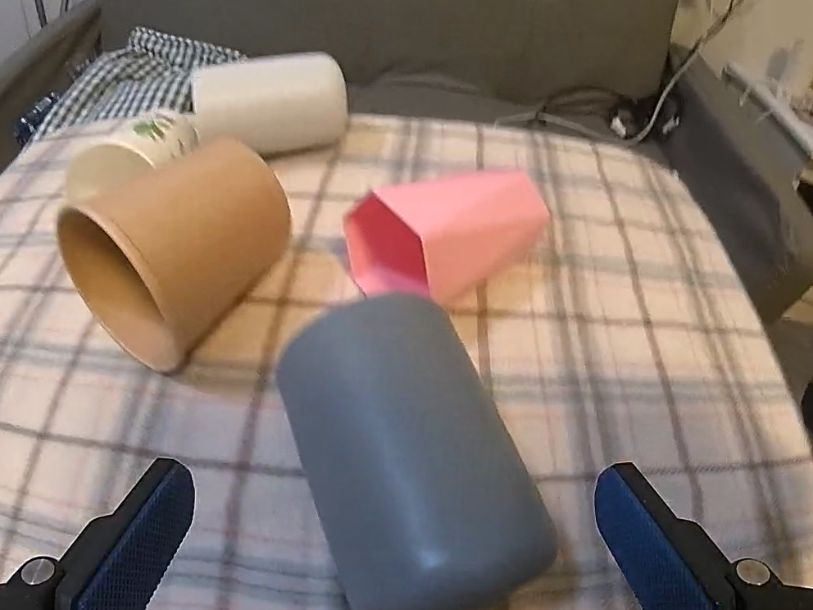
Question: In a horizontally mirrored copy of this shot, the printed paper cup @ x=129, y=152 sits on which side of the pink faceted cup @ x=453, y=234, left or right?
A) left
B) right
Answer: B)

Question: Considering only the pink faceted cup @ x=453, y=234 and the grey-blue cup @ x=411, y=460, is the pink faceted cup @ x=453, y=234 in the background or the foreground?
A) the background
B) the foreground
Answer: A)

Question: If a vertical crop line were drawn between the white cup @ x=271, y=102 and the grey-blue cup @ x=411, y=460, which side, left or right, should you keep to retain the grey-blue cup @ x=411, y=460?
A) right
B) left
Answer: A)

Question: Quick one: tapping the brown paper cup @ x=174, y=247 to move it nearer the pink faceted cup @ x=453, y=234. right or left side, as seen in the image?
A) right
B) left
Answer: B)

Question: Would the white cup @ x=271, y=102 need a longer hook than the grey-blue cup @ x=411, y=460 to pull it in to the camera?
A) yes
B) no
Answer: A)

